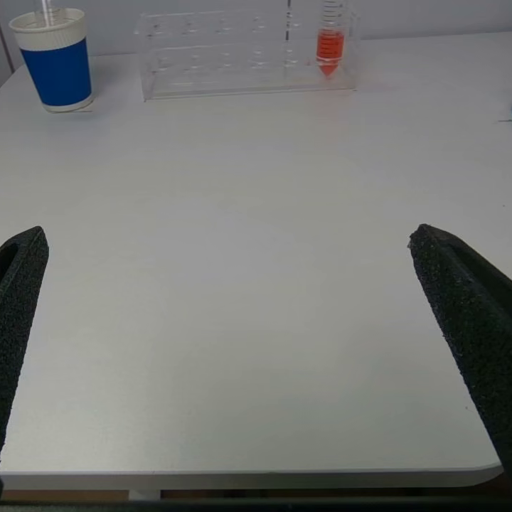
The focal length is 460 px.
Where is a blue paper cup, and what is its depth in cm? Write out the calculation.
Location: (50, 33)
Edge pixels: (26, 64), (87, 57)
Apparent size = √((87 - 26)² + (64 - 57)²) = 61 px
Real size ≈ 6.4 cm
Distance = focal length × real size / apparent size = 460 × 6.4 / 61 = 48.3 cm
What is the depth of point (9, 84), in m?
0.601
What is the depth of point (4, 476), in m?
0.214
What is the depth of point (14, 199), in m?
0.389
